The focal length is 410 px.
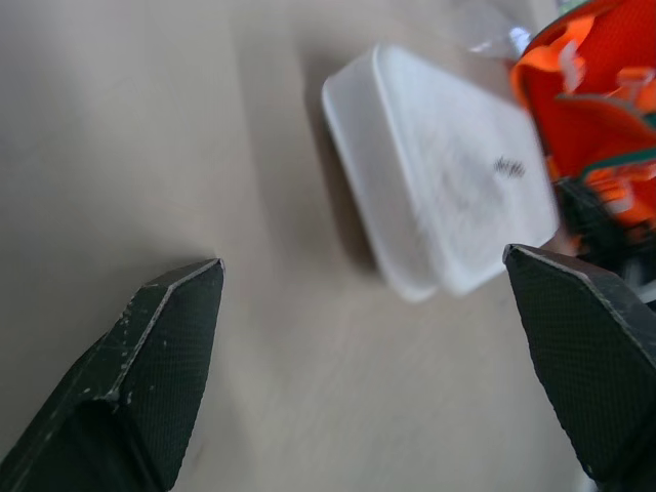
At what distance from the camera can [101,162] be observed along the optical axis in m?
0.091

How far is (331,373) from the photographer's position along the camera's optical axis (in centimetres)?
12.6

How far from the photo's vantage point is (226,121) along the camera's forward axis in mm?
118

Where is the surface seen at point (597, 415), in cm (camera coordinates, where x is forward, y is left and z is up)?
(6.6, -4.4, -2.8)

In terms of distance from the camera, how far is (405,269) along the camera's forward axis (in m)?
0.128

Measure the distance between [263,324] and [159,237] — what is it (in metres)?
0.036

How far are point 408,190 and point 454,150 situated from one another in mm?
37

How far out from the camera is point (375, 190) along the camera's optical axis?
130 millimetres

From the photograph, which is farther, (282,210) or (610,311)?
(282,210)

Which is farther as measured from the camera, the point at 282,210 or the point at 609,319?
the point at 282,210

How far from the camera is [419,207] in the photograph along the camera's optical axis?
0.124 m

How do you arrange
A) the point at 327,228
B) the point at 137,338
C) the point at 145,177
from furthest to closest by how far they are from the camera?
the point at 327,228, the point at 145,177, the point at 137,338

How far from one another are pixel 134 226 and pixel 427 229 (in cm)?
8.1

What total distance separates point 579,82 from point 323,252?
1.090ft

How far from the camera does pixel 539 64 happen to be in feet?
1.117

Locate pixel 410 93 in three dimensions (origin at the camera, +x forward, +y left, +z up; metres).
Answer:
(0.134, -0.027, 0.051)

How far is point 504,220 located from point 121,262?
0.144 m

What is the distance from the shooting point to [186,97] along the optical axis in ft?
0.362

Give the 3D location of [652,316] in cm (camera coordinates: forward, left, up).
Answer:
(6.3, -5.1, -1.1)

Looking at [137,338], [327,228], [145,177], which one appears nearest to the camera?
[137,338]

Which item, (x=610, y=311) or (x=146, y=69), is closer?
(x=610, y=311)

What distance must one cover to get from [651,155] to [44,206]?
15.52 inches

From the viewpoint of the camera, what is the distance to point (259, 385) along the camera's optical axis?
0.350ft
